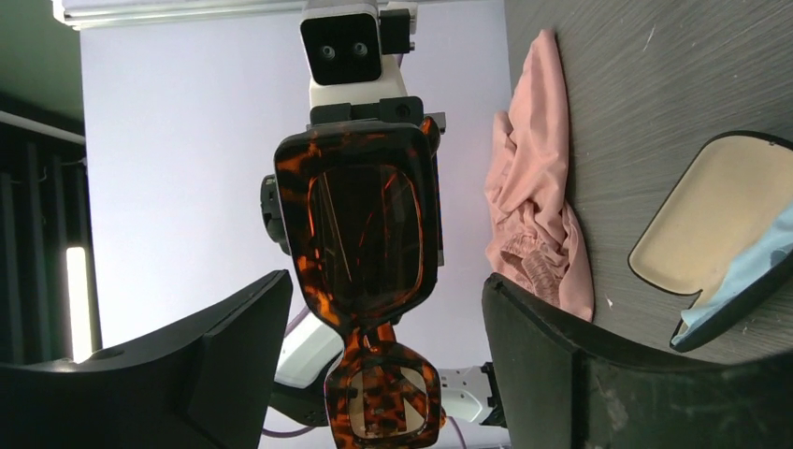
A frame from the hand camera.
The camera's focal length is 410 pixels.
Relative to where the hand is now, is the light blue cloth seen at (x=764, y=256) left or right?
right

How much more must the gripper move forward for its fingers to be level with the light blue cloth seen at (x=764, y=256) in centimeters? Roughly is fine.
roughly 6 centimeters

